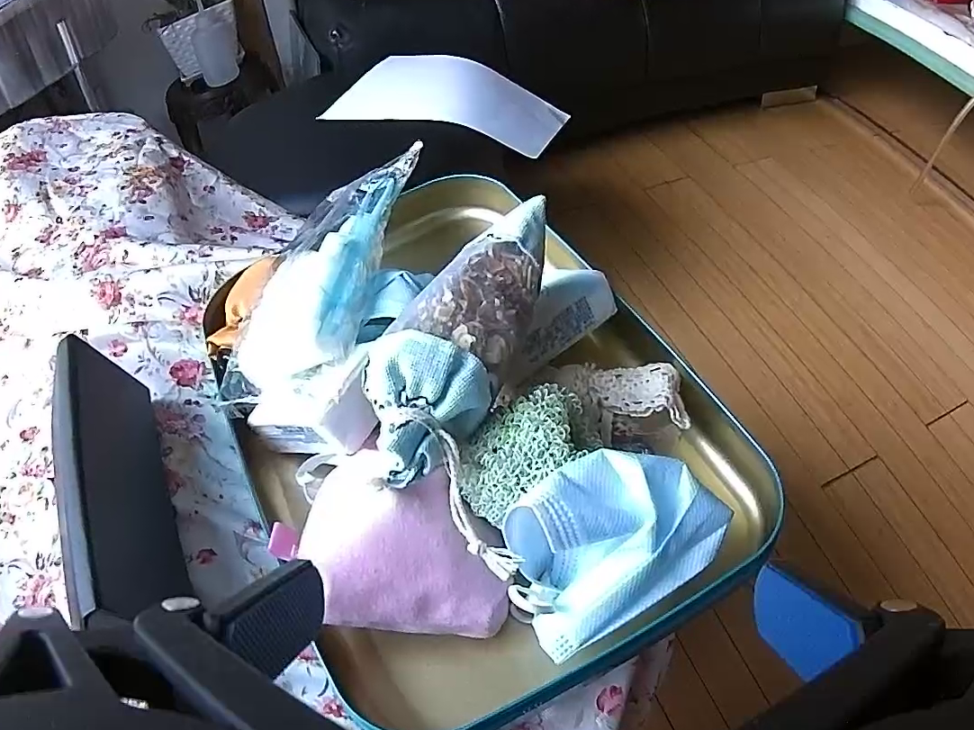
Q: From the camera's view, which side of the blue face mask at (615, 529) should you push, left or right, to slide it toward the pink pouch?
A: right
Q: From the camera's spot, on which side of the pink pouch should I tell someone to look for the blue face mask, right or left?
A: right
